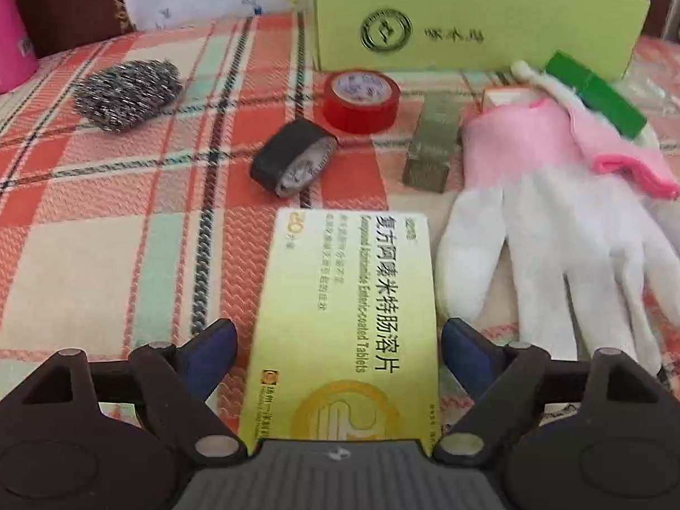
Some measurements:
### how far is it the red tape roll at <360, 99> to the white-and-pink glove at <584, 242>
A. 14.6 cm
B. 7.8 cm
A

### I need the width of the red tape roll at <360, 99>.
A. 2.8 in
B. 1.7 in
B

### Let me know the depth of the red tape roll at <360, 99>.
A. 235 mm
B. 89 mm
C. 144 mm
A

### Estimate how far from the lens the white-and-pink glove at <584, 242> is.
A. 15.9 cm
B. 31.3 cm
A

